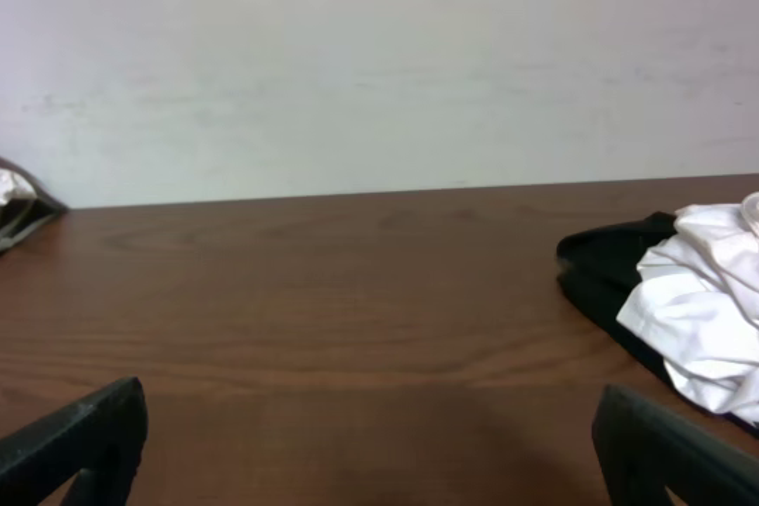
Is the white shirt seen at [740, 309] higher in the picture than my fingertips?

yes

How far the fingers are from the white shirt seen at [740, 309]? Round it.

11 in

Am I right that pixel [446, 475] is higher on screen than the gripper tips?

no

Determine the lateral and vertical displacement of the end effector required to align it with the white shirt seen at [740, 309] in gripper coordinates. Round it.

9 in right, 3 in down

